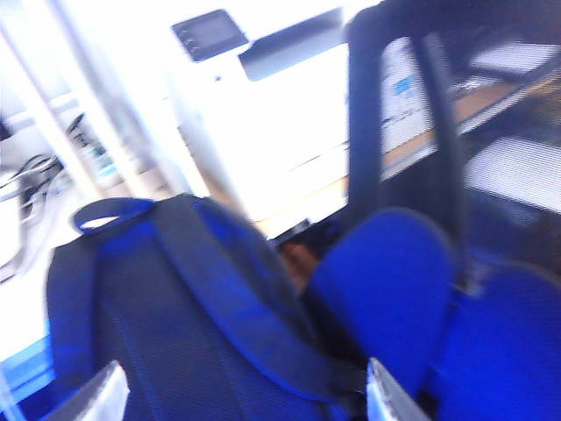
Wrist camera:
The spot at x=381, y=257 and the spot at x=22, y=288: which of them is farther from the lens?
spot at x=22, y=288
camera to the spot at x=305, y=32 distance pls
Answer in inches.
26.2
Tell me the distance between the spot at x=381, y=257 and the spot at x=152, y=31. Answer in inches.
17.0
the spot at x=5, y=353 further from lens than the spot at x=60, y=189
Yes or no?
no
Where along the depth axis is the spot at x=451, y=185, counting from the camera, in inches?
19.4
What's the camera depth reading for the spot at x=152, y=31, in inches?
21.8
